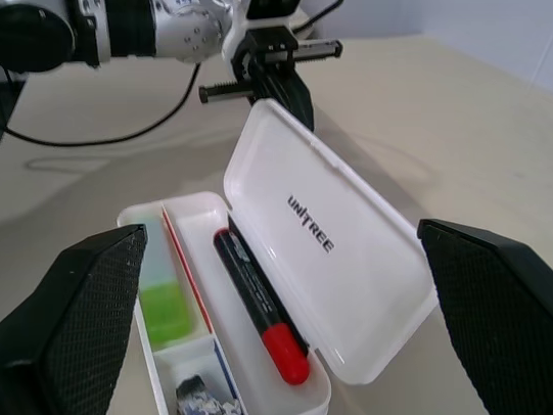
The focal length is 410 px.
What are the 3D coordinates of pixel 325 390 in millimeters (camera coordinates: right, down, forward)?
(25, 96, 211)

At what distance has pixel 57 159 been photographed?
38.7cm

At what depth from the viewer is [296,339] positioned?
23.3 cm

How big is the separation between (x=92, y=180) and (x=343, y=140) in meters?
0.273

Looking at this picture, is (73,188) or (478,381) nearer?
(478,381)

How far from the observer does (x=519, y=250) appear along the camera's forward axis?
0.077 meters

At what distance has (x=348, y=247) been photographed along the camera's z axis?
0.225m

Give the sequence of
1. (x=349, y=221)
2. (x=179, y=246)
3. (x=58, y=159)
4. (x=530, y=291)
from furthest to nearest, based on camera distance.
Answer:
(x=58, y=159), (x=179, y=246), (x=349, y=221), (x=530, y=291)

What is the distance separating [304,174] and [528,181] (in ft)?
0.931

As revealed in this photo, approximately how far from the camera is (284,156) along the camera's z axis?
10.84 inches

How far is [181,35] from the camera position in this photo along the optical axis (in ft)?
1.111

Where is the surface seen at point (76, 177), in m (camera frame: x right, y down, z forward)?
(-0.188, -0.028, 0.367)

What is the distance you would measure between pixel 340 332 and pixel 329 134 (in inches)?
11.82

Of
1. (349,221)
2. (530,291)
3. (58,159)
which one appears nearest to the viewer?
(530,291)

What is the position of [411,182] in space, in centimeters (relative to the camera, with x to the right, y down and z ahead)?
(13.3, -2.5, 40.7)

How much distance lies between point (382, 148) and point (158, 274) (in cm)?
29.7

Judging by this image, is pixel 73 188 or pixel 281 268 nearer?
pixel 281 268

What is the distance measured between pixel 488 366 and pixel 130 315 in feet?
0.237

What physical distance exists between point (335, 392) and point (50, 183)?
30.1 centimetres

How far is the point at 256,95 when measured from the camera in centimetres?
33.1

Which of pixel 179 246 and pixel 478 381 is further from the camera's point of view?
pixel 179 246

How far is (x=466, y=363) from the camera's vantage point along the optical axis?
8.2 cm

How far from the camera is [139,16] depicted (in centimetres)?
32.1
